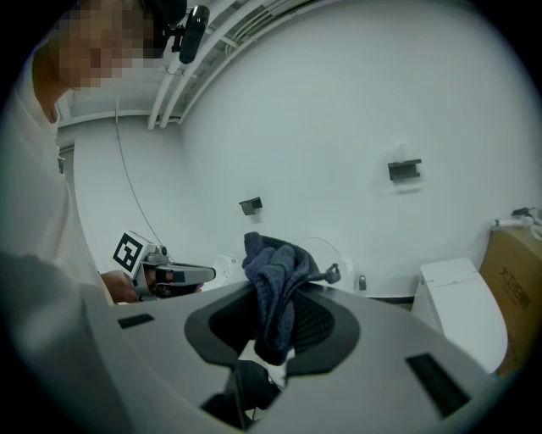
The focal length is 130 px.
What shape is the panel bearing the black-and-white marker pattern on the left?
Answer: Square
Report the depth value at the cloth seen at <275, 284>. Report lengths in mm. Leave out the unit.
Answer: 82
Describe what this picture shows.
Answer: A fisheye view of a white-walled room shows a dark blue cloth at a gripper in the foreground, a person on the left holding a device with a black-and-white marker, and a white toilet beside a cardboard box on the right.
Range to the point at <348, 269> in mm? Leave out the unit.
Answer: 569
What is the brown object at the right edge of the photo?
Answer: It is a cardboard box.
